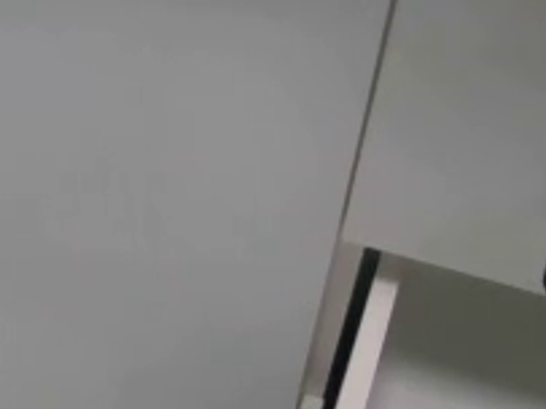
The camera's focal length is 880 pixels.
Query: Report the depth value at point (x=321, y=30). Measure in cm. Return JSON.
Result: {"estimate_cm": 51.4}
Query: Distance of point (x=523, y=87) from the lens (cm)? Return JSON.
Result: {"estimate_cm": 50.5}
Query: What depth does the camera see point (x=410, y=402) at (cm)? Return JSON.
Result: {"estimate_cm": 73.0}
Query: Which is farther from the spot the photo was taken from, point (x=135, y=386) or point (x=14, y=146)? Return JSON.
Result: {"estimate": "point (x=135, y=386)"}
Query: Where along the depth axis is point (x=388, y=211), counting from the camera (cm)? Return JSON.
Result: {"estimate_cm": 59.3}
